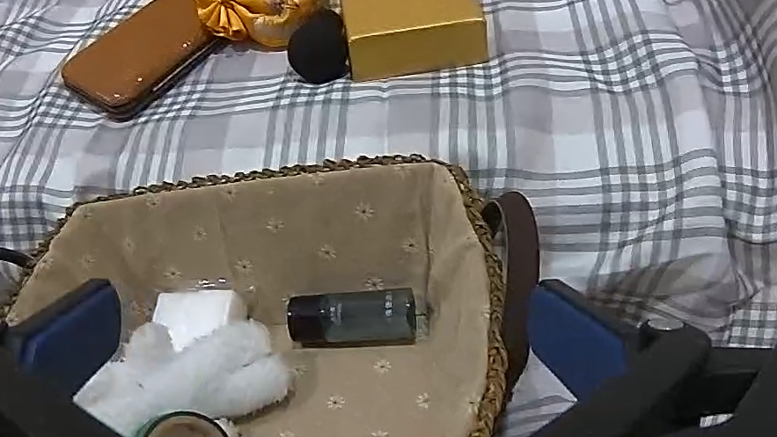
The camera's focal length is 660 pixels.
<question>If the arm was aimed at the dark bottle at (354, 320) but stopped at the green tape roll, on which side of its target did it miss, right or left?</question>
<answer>left</answer>
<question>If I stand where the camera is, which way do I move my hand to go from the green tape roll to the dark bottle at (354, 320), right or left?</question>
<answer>right</answer>
